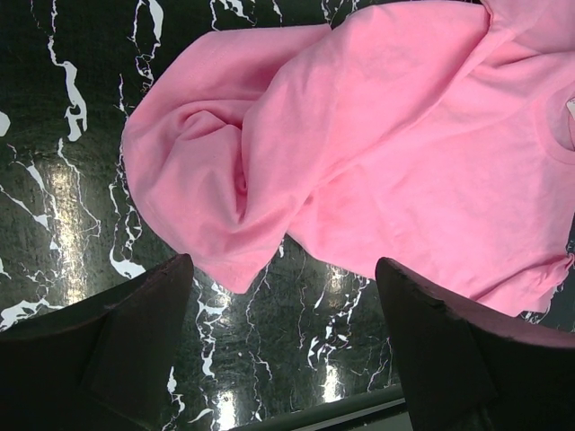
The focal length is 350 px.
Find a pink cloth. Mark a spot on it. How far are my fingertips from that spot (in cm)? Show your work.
Where the fingertips would meet: pixel (284, 264), depth ≈ 14.9 cm
Pink cloth: pixel (402, 134), depth ≈ 32.5 cm
Forward = object depth - fingertip depth = 32.5 - 14.9 = 17.6 cm
Right of the fingertips ≈ 10.7 cm
Down from the fingertips ≈ -9.8 cm
Distance = sqrt(forward^2 + right^2 + down^2) = sqrt(17.6^2 + 10.7^2 + (-9.8)^2) = 22.8 cm
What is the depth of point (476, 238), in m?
0.405
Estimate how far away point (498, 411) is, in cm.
6.7
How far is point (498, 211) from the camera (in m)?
0.411
